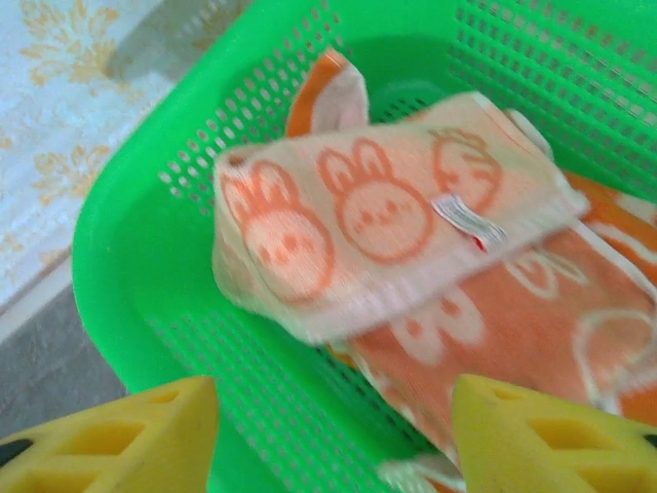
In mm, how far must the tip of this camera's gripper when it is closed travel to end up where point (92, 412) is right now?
49

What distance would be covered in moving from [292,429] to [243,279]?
77 millimetres

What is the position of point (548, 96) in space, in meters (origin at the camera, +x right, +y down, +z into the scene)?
(0.116, -0.079, 0.214)

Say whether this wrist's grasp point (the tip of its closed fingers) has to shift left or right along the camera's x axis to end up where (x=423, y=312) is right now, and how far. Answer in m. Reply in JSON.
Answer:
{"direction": "right", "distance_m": 0.040}

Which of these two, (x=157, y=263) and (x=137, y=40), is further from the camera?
(x=137, y=40)

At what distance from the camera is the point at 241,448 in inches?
6.27

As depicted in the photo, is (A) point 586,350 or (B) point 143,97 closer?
(A) point 586,350

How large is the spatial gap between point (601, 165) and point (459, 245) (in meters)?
0.105

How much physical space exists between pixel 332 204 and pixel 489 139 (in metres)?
0.096

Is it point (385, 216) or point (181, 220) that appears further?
point (181, 220)

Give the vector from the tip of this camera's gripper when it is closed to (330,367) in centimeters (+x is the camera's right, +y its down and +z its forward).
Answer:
(-0.2, 4.0, 14.8)

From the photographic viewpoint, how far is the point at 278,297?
0.187 meters

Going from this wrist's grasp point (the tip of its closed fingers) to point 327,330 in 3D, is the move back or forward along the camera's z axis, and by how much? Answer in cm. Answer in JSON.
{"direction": "forward", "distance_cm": 8.4}

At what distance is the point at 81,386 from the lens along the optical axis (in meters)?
0.279

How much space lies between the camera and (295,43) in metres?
0.210

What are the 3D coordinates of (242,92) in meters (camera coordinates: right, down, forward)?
(-0.047, -0.078, 0.209)

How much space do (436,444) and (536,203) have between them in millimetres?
121

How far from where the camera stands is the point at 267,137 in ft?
0.773

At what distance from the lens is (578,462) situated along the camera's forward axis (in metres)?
0.058

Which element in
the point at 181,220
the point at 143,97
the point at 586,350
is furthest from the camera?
the point at 143,97

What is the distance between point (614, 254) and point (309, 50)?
18.4 cm

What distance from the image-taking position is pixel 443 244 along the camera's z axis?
0.184m

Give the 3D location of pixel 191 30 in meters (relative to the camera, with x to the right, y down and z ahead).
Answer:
(-0.090, -0.135, 0.253)

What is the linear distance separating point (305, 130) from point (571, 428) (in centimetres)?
20.3

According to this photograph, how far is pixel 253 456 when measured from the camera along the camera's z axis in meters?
0.160

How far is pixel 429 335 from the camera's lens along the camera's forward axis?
0.573ft

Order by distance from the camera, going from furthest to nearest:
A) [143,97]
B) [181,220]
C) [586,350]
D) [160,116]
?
[143,97] → [181,220] → [160,116] → [586,350]
